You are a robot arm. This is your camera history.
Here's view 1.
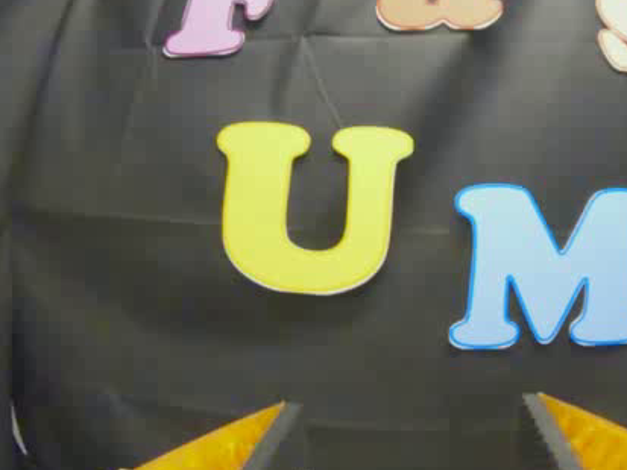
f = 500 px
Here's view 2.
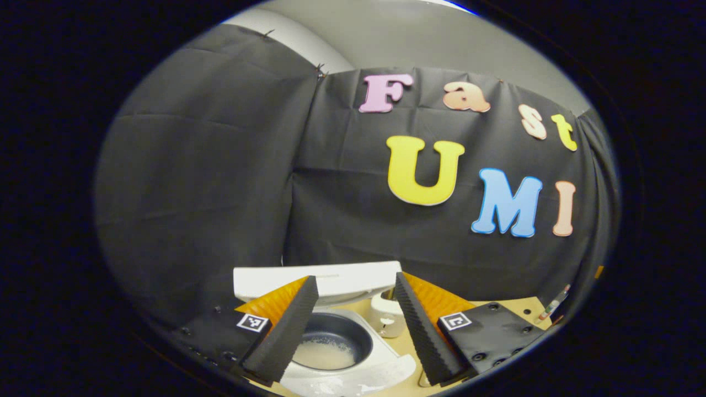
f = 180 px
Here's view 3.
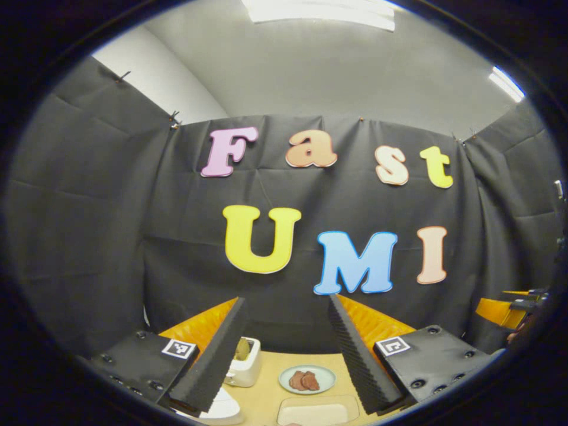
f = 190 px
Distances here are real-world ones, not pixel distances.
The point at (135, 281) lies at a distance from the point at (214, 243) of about 0.55 m.
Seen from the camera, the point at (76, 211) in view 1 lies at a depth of 0.93 m.
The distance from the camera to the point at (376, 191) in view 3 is 0.80 m.
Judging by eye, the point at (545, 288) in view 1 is 0.73 m from the camera.
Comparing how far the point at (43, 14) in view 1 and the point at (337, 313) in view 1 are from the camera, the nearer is the point at (337, 313) in view 1.
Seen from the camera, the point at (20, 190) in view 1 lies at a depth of 0.95 m.
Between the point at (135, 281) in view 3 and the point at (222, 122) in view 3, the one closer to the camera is the point at (135, 281) in view 3.
